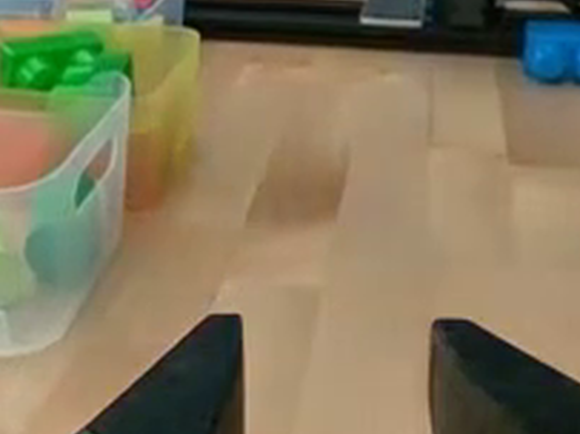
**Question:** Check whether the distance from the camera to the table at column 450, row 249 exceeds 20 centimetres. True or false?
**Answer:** true

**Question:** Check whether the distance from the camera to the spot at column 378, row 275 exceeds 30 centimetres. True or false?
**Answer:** true

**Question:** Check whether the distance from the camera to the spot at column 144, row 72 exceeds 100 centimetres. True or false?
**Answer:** false

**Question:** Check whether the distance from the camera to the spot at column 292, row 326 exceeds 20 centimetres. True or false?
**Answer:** true

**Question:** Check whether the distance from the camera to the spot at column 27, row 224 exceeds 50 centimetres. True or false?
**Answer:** false

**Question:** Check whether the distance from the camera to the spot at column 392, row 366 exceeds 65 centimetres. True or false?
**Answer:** false

